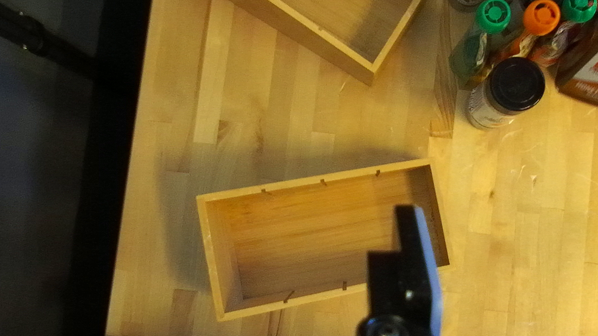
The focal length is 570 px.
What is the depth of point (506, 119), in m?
0.61
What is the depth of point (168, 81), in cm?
69.3
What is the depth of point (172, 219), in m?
0.68
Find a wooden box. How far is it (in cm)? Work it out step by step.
Position in the image: (292, 232)
Edges: (206, 258), (440, 217)
Span in pixels = √((440 − 206)² + (258 − 217)²) = 238 px
True span ≈ 26.2 cm
Depth = focal length × true span / span in pixels = 570 × 26.2 / 238 = 62.7 cm
